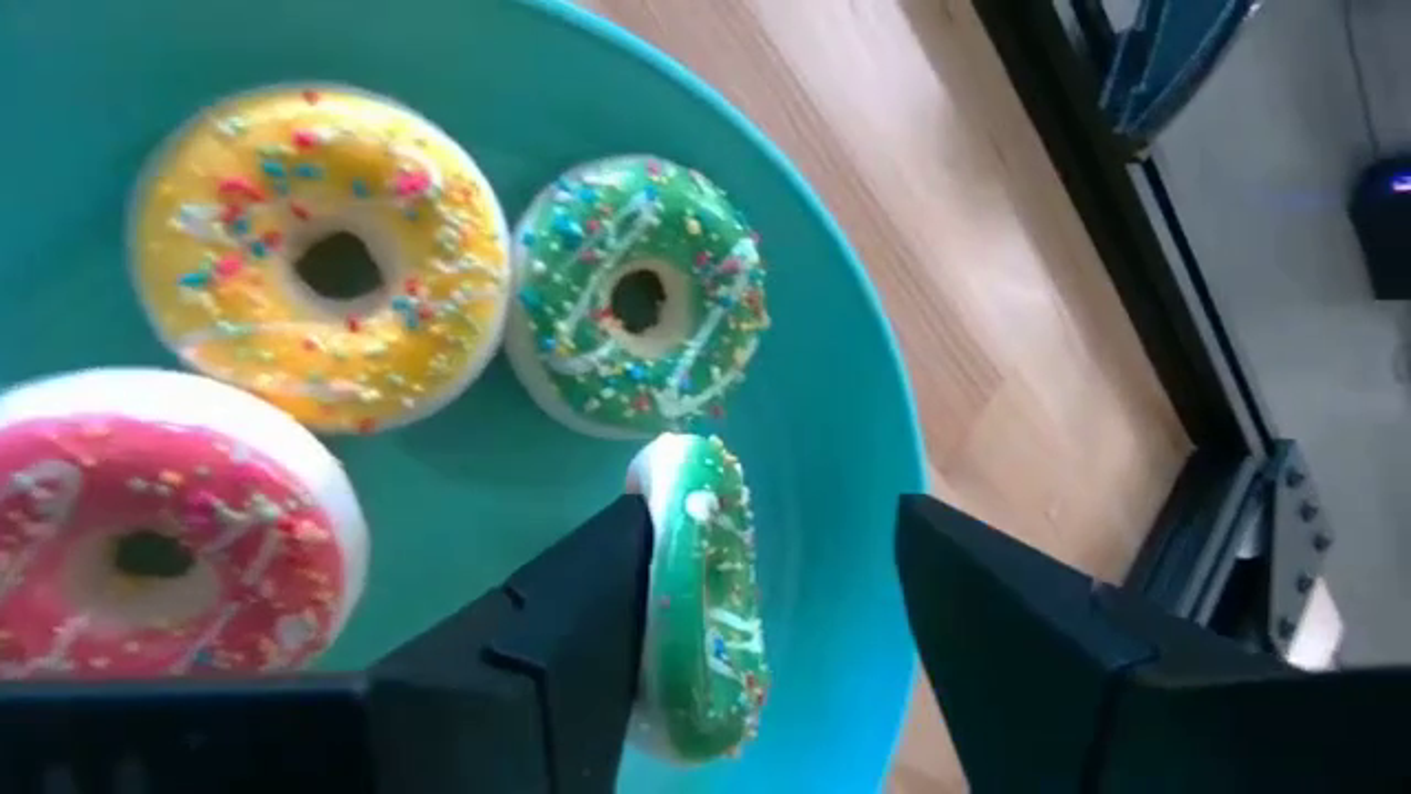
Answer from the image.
With a barrier placed midway between the flat green donut at pixel (640, 298) and the yellow donut at pixel (320, 252), which side of it in the image, left or right, would the arm reach to grab the yellow donut at pixel (320, 252)? -> left
If the teal plate at pixel (89, 89) were slid straight up to the top edge of the photo, would it still be in the right half? -> no
Held up as a printed transparency and seen from its printed side, which side of the flat green donut at pixel (640, 298) would the pink donut at pixel (155, 563) be on, left or right? -> left
